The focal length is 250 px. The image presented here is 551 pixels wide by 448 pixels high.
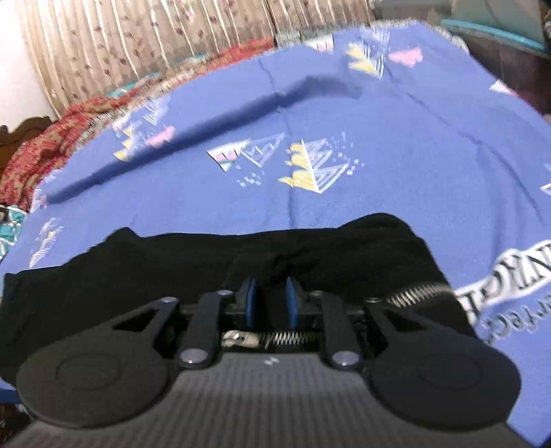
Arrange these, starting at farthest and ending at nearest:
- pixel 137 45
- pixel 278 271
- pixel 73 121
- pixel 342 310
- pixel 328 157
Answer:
pixel 137 45 → pixel 73 121 → pixel 328 157 → pixel 278 271 → pixel 342 310

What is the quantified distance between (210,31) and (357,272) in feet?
4.462

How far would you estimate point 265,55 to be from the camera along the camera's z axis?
0.559 m

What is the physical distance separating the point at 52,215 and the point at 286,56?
0.791 metres

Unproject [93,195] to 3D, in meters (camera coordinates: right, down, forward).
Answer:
(-0.436, -0.066, 0.535)

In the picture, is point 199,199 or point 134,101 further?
point 134,101

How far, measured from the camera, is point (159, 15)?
2.962ft

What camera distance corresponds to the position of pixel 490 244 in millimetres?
145

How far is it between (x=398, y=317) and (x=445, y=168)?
0.230 meters

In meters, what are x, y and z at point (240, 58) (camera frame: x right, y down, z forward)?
(-0.088, -0.509, 0.685)

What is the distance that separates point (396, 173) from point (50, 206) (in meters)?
0.980

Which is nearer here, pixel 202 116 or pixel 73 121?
pixel 202 116

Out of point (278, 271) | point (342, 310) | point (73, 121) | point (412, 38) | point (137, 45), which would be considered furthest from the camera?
point (137, 45)

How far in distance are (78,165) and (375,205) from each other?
82.3cm

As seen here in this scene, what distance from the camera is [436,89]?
1.196 ft

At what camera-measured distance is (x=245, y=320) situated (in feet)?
0.294

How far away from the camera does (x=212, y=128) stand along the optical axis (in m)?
0.518

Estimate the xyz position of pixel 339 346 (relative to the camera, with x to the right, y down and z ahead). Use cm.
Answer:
(1.8, 3.3, 6.1)

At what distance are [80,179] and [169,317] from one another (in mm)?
751

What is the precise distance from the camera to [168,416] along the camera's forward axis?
0.037m

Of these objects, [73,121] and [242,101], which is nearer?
[242,101]

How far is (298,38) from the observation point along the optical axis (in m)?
0.669

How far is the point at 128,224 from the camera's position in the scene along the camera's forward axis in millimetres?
366
